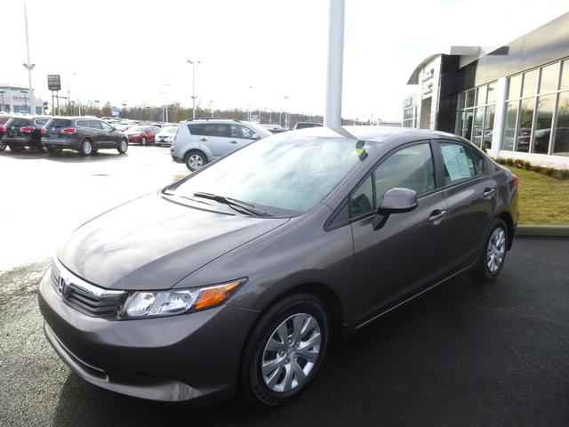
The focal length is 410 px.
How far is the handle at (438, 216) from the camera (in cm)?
285.4
